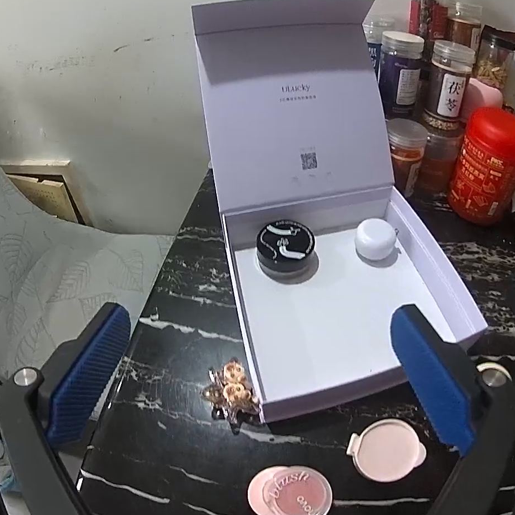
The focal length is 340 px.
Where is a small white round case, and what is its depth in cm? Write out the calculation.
Position in the image: (378, 239)
Endpoints: (375, 218), (375, 260)
Apparent size = 260 - 218 = 42 px
Physical size: about 5.0 cm
Distance = focal length * physical size / apparent size = 340 * 5.0 / 42 = 40.5 cm
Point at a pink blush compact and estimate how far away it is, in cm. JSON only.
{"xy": [290, 498], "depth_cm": 18.6}
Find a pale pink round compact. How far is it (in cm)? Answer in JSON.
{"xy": [388, 450], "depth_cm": 21.7}
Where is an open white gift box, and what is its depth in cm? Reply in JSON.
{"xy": [450, 278], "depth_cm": 31.6}
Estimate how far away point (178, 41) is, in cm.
53.9
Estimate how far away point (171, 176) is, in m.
0.741
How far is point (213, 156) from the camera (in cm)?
38.2
